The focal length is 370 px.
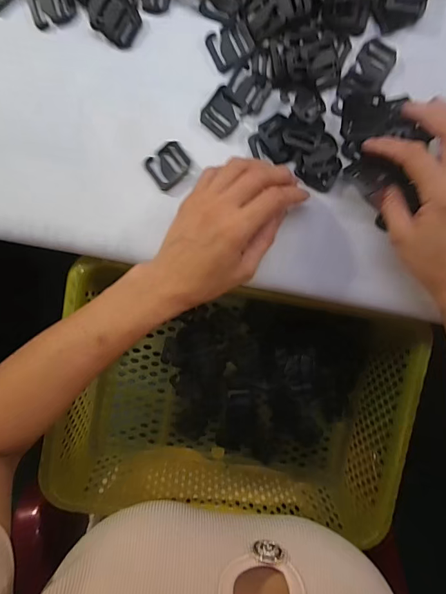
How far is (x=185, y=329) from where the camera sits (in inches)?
17.15

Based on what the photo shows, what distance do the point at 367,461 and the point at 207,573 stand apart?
0.26 meters

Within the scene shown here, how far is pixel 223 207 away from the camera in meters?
0.26

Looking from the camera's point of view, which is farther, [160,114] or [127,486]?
[127,486]

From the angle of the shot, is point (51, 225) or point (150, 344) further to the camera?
point (150, 344)

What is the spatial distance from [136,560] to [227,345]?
0.807ft

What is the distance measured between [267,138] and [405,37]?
140 millimetres

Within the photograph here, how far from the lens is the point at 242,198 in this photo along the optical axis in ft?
0.87

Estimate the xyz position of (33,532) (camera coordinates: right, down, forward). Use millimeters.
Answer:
(-240, 299, 475)

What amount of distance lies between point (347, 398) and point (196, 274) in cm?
28.3

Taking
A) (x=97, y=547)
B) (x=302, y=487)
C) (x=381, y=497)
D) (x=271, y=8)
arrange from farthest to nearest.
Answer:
(x=302, y=487), (x=381, y=497), (x=271, y=8), (x=97, y=547)

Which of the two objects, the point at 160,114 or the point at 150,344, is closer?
the point at 160,114

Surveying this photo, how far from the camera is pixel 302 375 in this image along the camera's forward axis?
434mm

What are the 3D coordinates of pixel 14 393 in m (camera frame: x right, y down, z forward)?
(-0.153, 0.071, 0.274)

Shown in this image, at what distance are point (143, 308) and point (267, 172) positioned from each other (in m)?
0.14

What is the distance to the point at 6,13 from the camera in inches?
11.77

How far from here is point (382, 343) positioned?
41.6 cm

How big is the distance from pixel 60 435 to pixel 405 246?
35.3 cm

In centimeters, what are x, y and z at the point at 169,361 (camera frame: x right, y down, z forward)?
(-6.2, 7.5, 43.9)

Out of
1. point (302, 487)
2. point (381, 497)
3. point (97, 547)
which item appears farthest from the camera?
point (302, 487)

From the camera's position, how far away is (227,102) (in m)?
0.30

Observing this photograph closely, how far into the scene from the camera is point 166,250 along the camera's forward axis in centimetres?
28.4

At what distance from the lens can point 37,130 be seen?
0.31m
